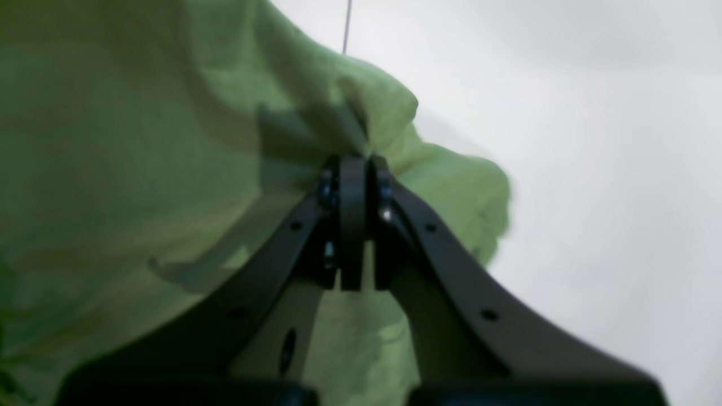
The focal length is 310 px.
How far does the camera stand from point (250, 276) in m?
0.063

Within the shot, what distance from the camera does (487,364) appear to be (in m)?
0.049

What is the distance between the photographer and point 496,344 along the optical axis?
49mm

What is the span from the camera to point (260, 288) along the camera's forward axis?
60 mm

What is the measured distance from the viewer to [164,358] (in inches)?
1.82

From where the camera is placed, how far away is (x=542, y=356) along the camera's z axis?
0.155 feet

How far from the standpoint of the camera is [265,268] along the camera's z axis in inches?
2.55

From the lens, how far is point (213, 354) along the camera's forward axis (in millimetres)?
47

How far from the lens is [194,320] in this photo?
53 mm
